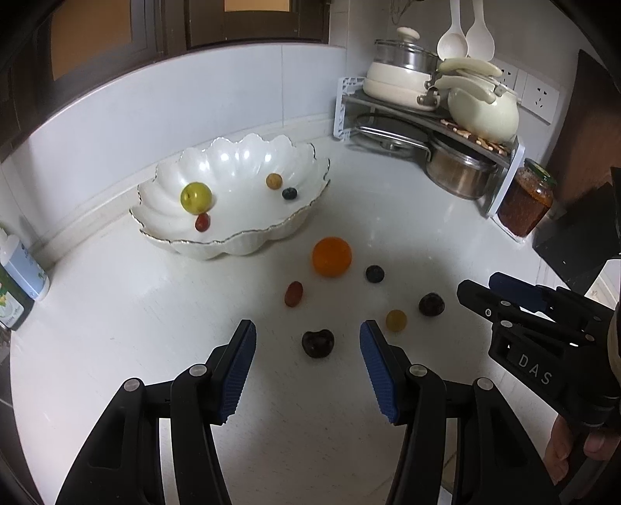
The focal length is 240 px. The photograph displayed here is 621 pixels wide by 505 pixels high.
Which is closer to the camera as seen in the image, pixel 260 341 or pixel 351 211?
pixel 260 341

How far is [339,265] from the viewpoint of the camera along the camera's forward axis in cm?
25.9

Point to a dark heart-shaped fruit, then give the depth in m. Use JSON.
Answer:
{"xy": [317, 343], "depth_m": 0.203}

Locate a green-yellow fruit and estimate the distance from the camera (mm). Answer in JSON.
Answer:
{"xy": [196, 197], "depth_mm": 303}

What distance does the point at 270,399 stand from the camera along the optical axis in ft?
0.614

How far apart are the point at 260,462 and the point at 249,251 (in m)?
0.216

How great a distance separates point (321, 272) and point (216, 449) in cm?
21.3

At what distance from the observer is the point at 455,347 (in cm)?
21.6

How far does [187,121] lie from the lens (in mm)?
343

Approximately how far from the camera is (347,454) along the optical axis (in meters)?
0.154

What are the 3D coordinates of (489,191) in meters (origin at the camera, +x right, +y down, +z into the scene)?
(0.407, -0.163, 0.404)

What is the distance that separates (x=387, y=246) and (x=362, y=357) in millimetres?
157

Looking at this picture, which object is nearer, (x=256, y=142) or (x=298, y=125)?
(x=256, y=142)

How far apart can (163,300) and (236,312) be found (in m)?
0.097

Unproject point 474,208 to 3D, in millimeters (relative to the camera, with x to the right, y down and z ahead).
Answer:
(339, -114, 391)

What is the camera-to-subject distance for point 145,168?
1.132 ft

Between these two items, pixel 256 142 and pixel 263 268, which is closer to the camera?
pixel 263 268

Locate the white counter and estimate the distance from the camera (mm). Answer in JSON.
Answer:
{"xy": [117, 311], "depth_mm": 230}

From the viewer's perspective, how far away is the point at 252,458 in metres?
0.150

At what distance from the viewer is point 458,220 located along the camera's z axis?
35.8 centimetres
